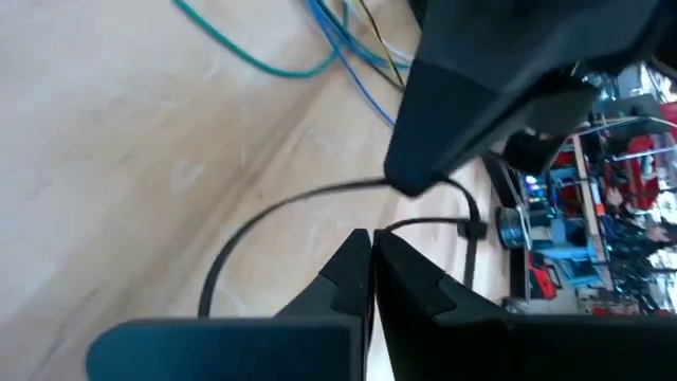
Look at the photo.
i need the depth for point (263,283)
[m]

~0.159 meters

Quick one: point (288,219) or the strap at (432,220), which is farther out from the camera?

the strap at (432,220)

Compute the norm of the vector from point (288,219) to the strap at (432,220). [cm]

~18.3 centimeters

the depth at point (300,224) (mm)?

~185 millimeters

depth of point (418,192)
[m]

~0.103 meters

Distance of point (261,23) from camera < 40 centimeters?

yep

